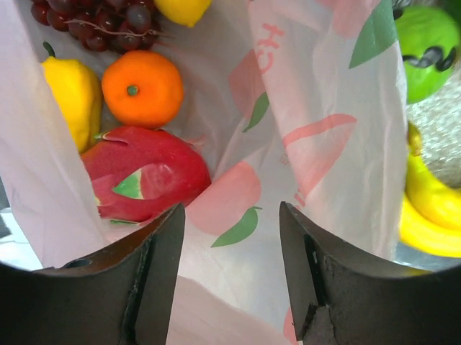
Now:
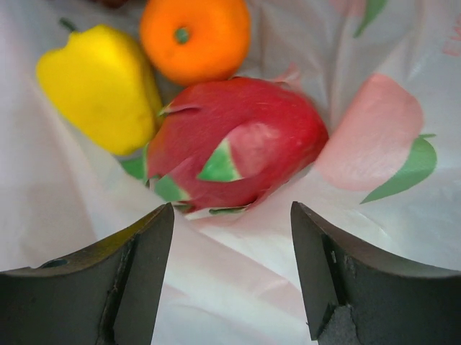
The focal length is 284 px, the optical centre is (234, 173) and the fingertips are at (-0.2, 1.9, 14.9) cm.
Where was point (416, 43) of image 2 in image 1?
[268, 151]
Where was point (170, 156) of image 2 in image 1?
[95, 170]
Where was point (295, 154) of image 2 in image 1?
[184, 192]
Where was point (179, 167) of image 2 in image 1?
[99, 180]
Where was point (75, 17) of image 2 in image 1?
[57, 45]
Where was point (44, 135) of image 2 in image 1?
out of view
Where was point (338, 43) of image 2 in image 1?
[233, 132]
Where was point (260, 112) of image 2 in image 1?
[169, 159]
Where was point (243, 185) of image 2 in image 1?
[143, 204]
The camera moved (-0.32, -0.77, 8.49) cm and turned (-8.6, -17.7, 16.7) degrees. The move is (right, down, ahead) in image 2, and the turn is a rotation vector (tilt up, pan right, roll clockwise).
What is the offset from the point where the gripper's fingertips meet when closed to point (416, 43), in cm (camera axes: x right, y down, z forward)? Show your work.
In image 1: (268, 151)
Lens distortion: small
With the camera's turn undone = (268, 151) rotated by (8.6, 17.7, -16.7) degrees = (349, 80)
Parallax in x = 349 - 416 = -67 px
Pixels from centre = 349 - 234 = 115 px
Depth = (focal length · move right - pixels from centre · move ahead) / parallax = (284 · (-0.32) - 115 · 8.49) / (-67) = (-90.88 - 976.35) / (-67) = -1067.23 / (-67) = 15.9 cm
Right of the camera ≈ 10.3 cm
Down from the camera ≈ -7.5 cm
From the fingertips = (right, down, depth) - fingertips = (10.3, -7.5, 15.9) - (-0.2, 1.9, 14.9) = (10.5, -9.4, 1.0) cm
Between the fingers? no
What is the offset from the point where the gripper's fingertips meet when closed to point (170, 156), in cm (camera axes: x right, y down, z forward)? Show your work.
In image 1: (95, 170)
Lens distortion: small, but the point shifts too little to triangulate reliably
Depth ≈ 18.4 cm
Right of the camera = (x - centre x) · depth / focal length = (170 - 234) · 18.4 / 284 = -4.1 cm
Down from the camera = (y - centre y) · depth / focal length = (156 - 173) · 18.4 / 284 = -1.1 cm
From the fingertips = (right, down, depth) - fingertips = (-4.1, -1.1, 18.4) - (-0.2, 1.9, 14.9) = (-3.9, -3.0, 3.5) cm
Between the fingers? no
